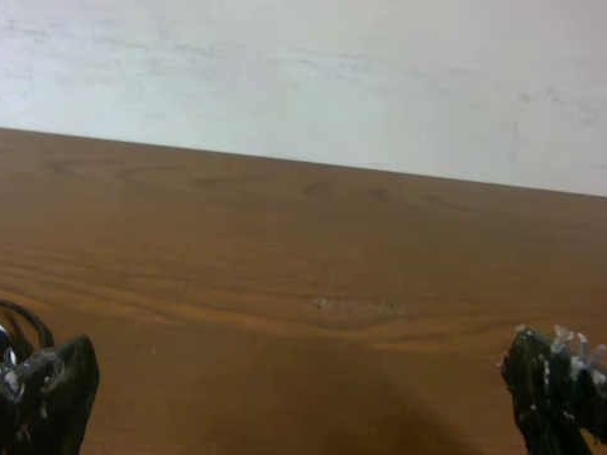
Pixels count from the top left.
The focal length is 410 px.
Input: How far off is the spot at 286,411 from whoever took this picture? Measure in cm. Number only.
Output: 26.8
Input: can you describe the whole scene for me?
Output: a brown wooden surface with visible grain fills most of the view, with a plain whitish area above it. two dark, scuffed gripper fingers poke in at the bottom corners, and a bit of something black and curved shows at the left edge.
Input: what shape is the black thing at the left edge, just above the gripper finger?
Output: it's thin and curved, like a bent loop of cable.
Input: How far back from the lens is the spot at 541,311? Measure in cm. Number only.
Output: 38.3
Input: From this vantage point, how far off is the white wall near 297,76? Measure in cm. Number only.
Output: 55.7
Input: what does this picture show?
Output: it shows a mostly bare brown wooden surface below a pale, whitish area, seen between two worn dark gripper fingers.
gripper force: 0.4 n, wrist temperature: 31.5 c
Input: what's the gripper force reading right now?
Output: the gripper force is 0.4 n.
Input: Depth-wise, which is further back, the spot at 486,190 or the spot at 309,301?
Output: spot at 486,190
